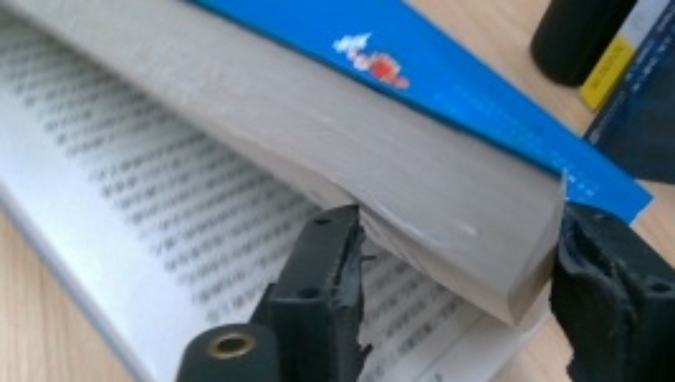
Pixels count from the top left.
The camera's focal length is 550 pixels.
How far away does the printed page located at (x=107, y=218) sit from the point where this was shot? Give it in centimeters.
18.5 centimetres
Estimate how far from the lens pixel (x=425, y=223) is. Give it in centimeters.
10.1 centimetres
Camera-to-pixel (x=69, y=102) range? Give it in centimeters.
21.2 centimetres
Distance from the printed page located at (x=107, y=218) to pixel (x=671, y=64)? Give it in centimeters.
20.9 centimetres
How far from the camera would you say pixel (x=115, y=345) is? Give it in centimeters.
16.1 centimetres
